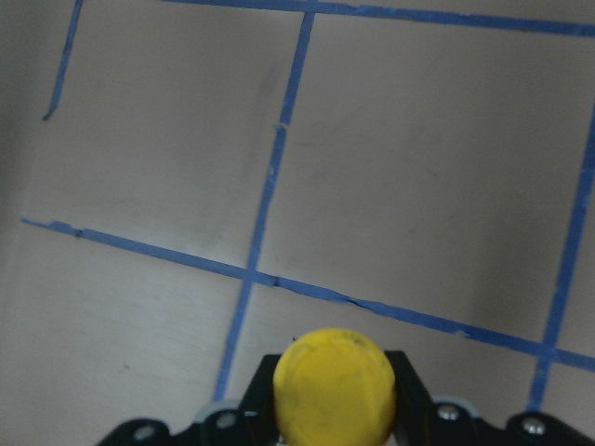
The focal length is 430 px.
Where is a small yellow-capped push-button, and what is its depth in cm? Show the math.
Location: (333, 380)
Endpoints: (273, 386), (394, 386)
Apparent size = 394 - 273 = 121 px
Physical size ~ 3.7 cm
Depth = focal length * physical size / apparent size = 430 * 3.7 / 121 = 13.1 cm
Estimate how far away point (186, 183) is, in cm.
39.2
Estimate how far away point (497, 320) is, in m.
0.323
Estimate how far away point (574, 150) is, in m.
0.315
